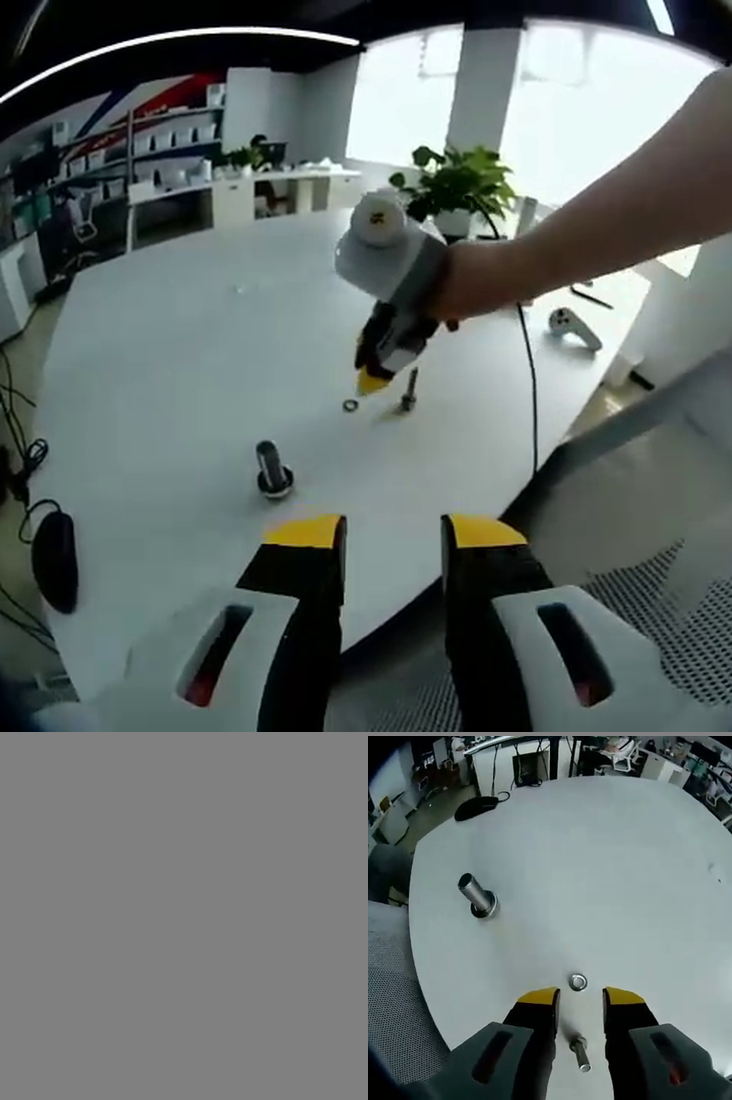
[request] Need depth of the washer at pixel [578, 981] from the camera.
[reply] 6.3 in from the camera.
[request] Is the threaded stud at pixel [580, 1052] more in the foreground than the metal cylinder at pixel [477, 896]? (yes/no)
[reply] yes
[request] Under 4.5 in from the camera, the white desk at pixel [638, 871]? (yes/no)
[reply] no
